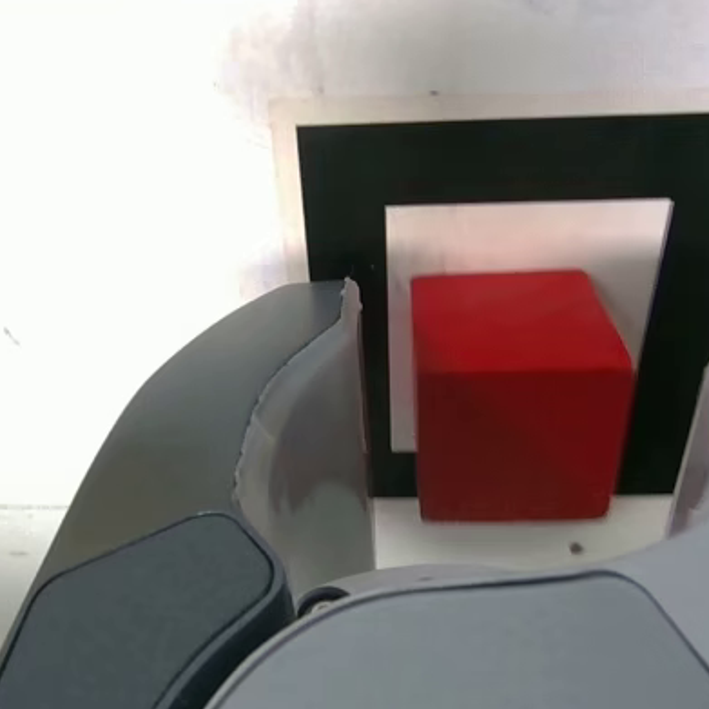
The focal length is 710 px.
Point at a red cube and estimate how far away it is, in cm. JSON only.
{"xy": [523, 359], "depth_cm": 13.0}
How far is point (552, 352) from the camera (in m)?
0.133
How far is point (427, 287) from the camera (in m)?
0.157
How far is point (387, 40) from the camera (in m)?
0.136
